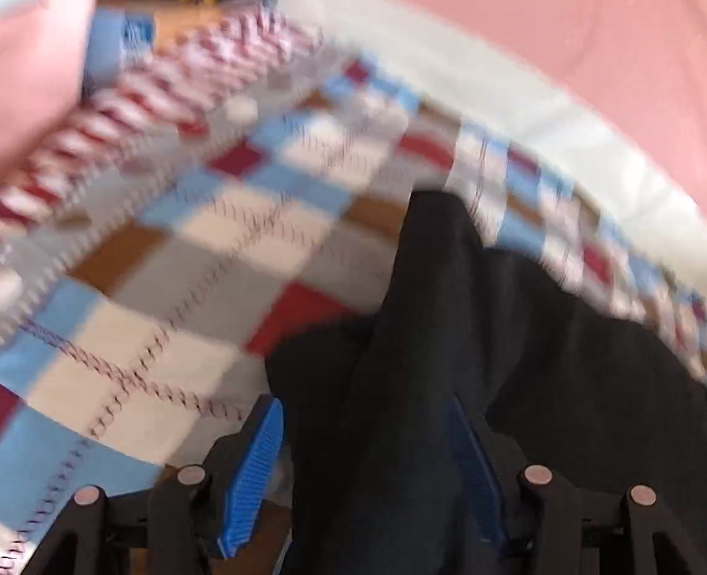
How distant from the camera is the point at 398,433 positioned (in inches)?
5.68

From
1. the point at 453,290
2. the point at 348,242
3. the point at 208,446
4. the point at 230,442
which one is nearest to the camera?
the point at 230,442

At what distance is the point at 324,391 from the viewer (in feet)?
0.60

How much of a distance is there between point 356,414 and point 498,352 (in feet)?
0.30

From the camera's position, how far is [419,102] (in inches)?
20.80

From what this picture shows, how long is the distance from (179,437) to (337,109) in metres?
0.39

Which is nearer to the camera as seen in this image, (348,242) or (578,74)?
(348,242)

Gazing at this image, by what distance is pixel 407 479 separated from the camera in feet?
0.43

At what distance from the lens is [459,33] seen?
0.50 m

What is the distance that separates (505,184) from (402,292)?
0.37 meters

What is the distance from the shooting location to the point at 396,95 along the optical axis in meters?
0.51

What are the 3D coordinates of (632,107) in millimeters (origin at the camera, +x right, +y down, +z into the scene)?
(484, -323, 470)

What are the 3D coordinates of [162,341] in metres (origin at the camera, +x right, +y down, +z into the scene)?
(-0.107, 0.029, 0.191)

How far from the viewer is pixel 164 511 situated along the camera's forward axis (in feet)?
0.20

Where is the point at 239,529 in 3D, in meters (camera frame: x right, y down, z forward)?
(-0.025, 0.052, 0.067)

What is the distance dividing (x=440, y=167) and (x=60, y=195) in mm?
396

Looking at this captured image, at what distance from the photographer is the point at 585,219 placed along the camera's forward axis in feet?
1.80

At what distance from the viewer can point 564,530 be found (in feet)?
0.17

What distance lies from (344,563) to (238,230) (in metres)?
0.22

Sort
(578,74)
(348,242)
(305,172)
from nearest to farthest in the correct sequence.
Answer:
(348,242) < (305,172) < (578,74)

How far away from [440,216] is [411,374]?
0.12 metres

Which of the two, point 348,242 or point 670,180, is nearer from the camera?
point 348,242

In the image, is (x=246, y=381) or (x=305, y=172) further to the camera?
(x=305, y=172)
